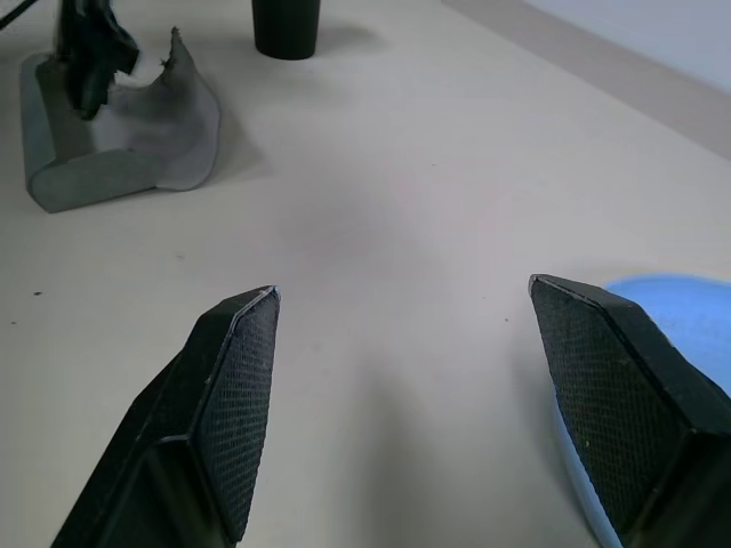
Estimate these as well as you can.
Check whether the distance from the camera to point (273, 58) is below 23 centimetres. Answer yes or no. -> no
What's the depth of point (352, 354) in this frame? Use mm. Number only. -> 191
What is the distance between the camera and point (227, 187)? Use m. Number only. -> 0.263
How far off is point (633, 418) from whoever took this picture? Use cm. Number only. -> 6.5
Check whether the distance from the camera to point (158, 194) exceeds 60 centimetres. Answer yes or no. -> no
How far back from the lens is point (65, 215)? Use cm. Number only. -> 23.1
